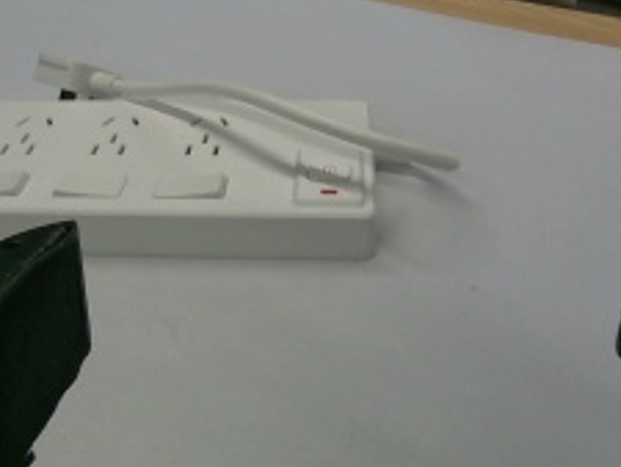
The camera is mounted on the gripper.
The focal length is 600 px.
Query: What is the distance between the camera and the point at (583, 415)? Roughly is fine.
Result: ~8 inches
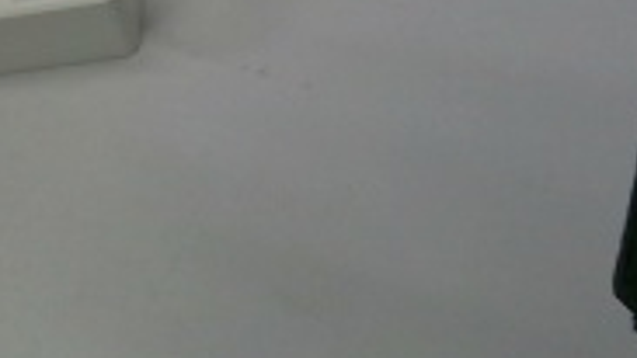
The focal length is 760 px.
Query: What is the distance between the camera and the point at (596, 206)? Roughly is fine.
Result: ~8 inches
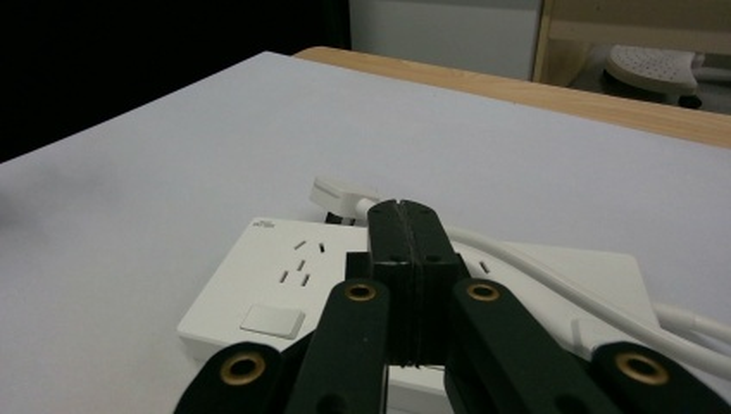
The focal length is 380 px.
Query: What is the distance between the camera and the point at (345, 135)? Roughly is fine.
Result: ~14 inches
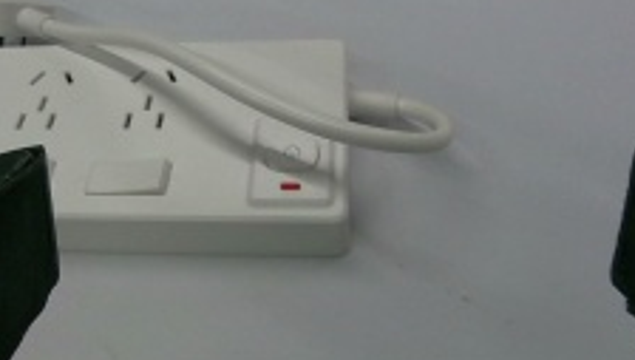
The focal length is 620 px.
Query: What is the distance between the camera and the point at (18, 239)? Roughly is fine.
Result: ~3 inches
